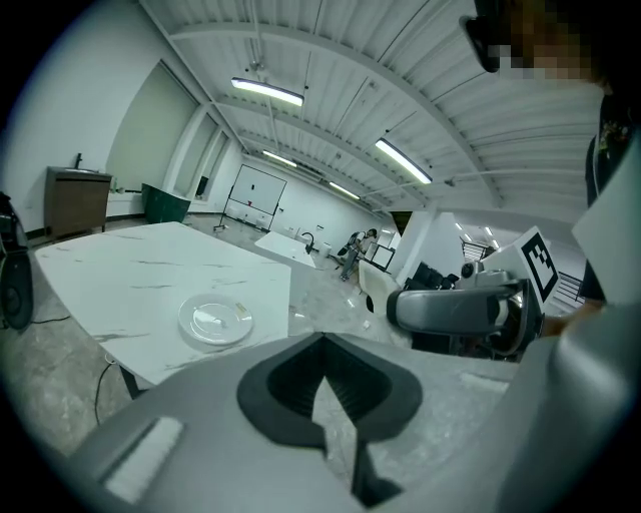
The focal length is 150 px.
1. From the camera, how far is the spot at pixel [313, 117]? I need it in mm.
The depth is 2284 mm.
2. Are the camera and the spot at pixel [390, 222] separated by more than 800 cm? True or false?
false
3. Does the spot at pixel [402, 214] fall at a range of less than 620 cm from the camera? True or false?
true
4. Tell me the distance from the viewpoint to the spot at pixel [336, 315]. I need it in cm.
Close to 205.5 cm.
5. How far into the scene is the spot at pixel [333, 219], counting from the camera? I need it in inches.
Estimated at 192.5 in.
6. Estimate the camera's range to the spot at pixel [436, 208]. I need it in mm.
Depth: 3030 mm.
